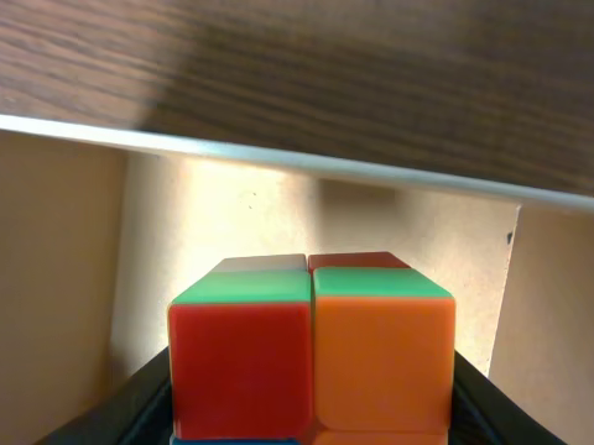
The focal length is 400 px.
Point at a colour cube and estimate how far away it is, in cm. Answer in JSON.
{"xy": [311, 339], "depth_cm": 7.2}
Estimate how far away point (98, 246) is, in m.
0.165
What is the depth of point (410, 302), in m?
0.072
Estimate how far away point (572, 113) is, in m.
0.178
